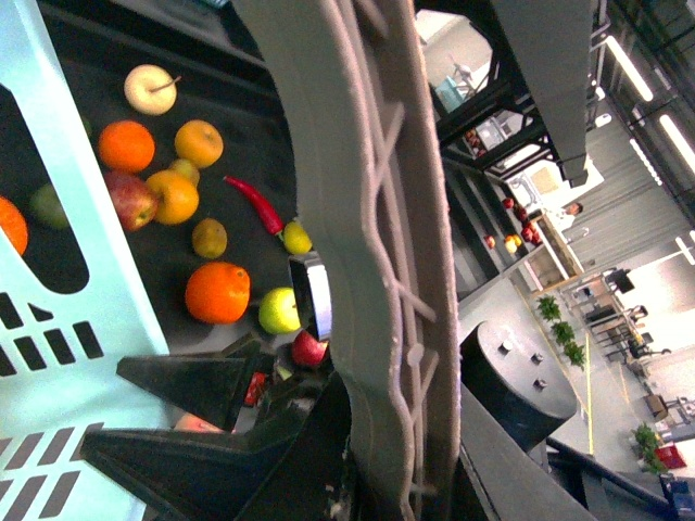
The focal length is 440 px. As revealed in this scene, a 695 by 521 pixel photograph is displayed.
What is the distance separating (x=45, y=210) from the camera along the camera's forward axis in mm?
503

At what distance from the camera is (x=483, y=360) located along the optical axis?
19.5cm

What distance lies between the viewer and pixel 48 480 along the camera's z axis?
0.674 feet

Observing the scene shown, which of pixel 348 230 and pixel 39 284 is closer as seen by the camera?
pixel 348 230

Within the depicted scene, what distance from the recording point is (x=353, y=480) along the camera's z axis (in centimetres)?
6.2

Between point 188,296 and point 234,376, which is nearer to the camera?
point 234,376

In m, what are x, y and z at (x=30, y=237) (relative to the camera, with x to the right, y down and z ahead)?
(-0.368, -0.033, 0.500)

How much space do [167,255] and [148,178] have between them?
0.451 ft

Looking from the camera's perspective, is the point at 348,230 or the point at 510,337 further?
the point at 510,337

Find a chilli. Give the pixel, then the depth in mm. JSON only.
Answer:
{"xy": [266, 212], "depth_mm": 869}

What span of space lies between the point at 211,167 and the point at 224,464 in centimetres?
77.6

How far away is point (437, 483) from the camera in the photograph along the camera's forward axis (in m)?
0.068

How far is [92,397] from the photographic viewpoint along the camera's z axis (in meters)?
0.222

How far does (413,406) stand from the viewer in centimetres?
6.3

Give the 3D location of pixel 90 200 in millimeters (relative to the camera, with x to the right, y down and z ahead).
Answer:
(-116, -29, 195)

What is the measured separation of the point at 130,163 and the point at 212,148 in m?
0.166

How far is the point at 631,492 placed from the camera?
0.246 meters

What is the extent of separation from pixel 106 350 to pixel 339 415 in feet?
0.619
